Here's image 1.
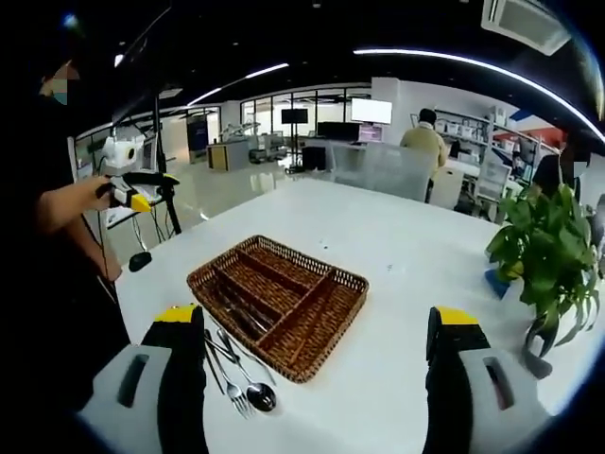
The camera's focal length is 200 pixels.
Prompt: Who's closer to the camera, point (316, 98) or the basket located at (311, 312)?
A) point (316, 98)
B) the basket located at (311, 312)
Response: B) the basket located at (311, 312)

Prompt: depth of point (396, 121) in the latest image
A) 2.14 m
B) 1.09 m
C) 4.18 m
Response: C) 4.18 m

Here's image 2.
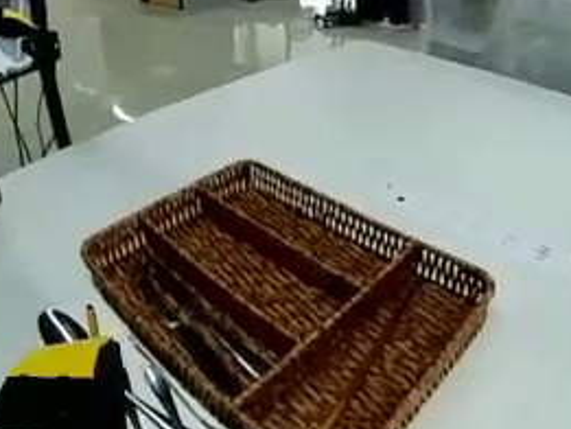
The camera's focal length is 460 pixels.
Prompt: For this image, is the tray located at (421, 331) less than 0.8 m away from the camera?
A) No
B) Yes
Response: B) Yes

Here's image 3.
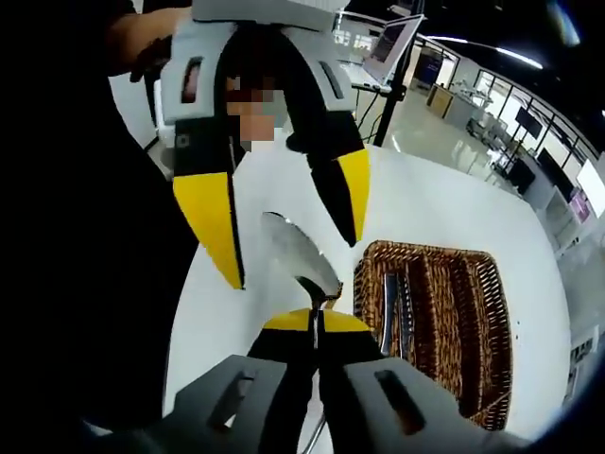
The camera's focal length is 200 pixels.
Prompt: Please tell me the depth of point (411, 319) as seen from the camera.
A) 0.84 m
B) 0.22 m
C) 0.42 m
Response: B) 0.22 m

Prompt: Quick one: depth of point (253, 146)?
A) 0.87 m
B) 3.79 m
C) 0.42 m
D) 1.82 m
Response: C) 0.42 m

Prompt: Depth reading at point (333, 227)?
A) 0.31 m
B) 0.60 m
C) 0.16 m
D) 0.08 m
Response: A) 0.31 m

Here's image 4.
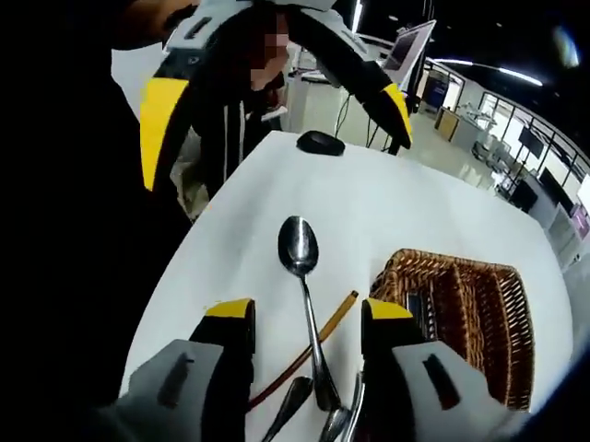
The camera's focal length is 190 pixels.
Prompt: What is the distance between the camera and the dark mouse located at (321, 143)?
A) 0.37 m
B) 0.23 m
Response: A) 0.37 m

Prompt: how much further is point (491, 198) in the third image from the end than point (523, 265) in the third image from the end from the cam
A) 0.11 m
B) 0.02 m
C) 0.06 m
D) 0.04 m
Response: A) 0.11 m

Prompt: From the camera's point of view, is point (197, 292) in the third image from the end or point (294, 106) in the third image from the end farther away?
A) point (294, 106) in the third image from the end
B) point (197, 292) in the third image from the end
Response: A) point (294, 106) in the third image from the end

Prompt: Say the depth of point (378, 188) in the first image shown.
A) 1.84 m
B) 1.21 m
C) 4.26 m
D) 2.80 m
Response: B) 1.21 m

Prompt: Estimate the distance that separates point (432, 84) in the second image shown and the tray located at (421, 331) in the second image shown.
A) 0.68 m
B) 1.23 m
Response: A) 0.68 m

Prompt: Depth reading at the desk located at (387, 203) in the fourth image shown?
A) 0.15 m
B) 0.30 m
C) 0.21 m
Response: B) 0.30 m

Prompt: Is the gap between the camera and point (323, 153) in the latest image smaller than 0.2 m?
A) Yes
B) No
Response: B) No

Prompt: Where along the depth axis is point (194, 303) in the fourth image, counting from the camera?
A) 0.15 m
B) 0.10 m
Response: A) 0.15 m

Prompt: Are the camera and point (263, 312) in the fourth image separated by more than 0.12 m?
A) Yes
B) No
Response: A) Yes

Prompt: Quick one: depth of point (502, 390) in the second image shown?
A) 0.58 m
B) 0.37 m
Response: B) 0.37 m

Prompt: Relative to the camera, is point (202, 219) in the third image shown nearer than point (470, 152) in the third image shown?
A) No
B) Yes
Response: B) Yes

